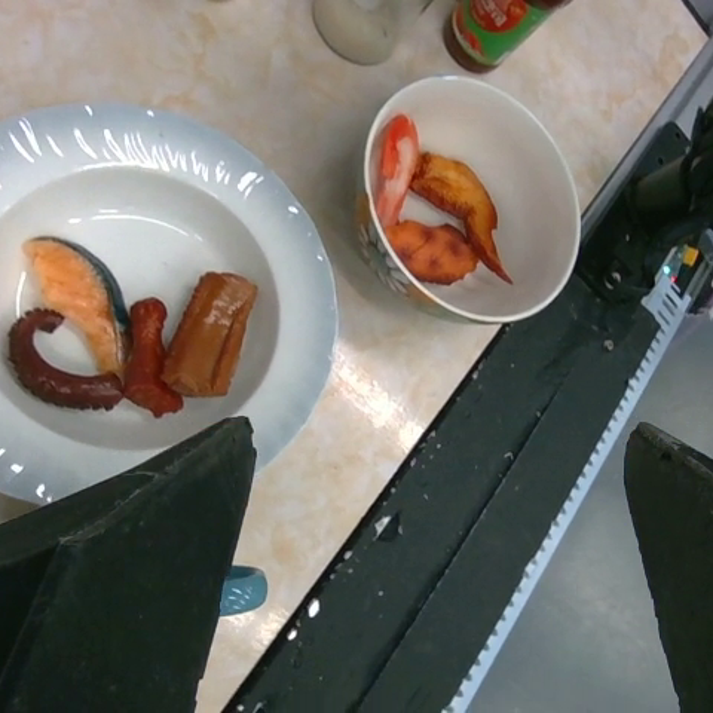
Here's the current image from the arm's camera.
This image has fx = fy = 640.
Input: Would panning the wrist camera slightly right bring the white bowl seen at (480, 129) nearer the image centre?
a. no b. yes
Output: b. yes
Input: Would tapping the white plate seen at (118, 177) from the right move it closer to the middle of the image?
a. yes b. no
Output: b. no
